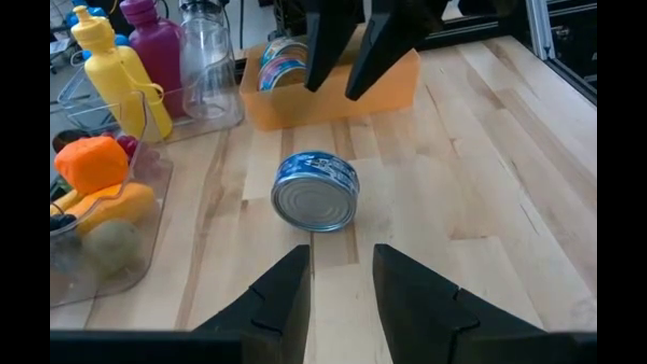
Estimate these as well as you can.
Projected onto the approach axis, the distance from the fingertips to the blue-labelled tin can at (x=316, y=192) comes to 0.21 m.
